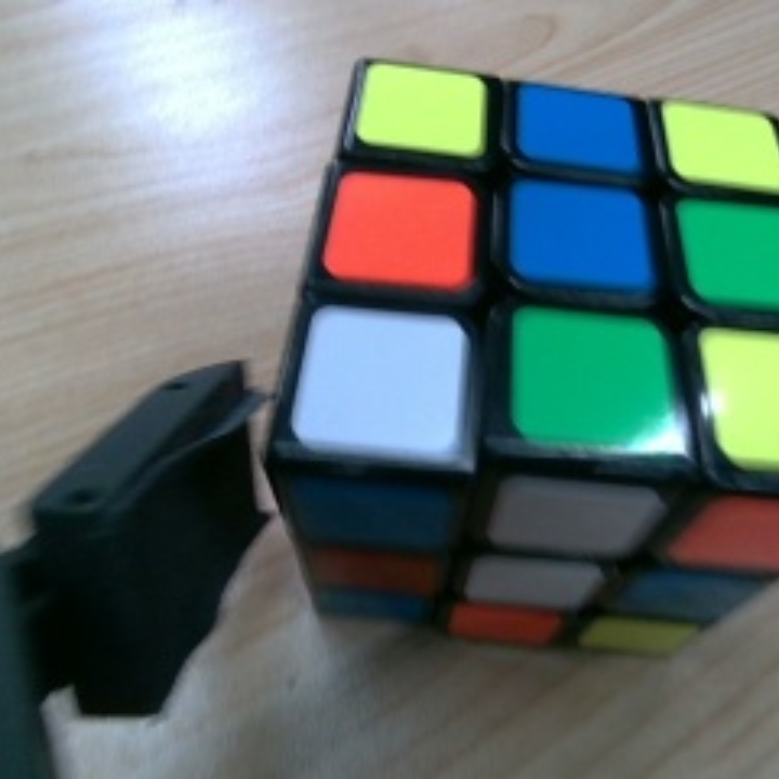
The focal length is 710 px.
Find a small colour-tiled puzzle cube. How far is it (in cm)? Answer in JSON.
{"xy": [572, 452], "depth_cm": 6.3}
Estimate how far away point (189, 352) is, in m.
0.130
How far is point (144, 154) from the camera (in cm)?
15.6
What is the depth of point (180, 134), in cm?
16.0
